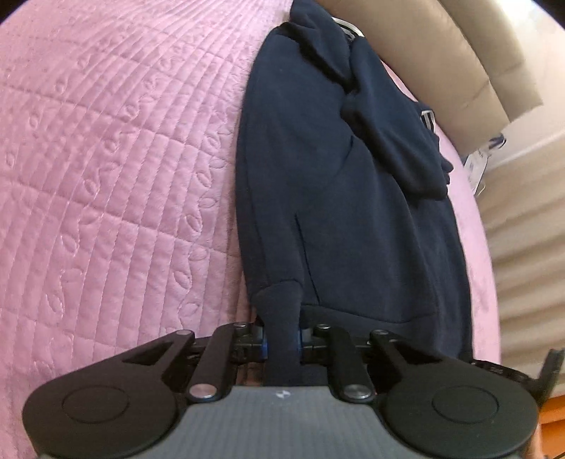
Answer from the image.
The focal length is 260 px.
* **range the pink quilted bedspread @ (105, 159) to the spot at (242, 135):** 0.103 m
* **range the printed packet @ (480, 159) to the navy zip jacket @ (338, 197):** 1.697 m
* **range the spot at (448, 231) to the beige padded headboard @ (441, 53):** 0.741 m
* **range the spot at (198, 264) to the spot at (185, 37):** 0.228 m
* **range the spot at (419, 279) to the spot at (141, 205):** 0.264 m
* **depth order the pink quilted bedspread @ (105, 159) vs the beige padded headboard @ (441, 53) - farther:** The beige padded headboard
